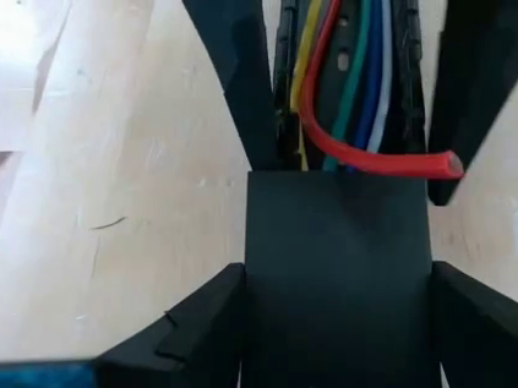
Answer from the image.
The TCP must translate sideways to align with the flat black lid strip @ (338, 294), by 2 mm to the left.
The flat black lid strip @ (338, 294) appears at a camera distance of 95 mm.
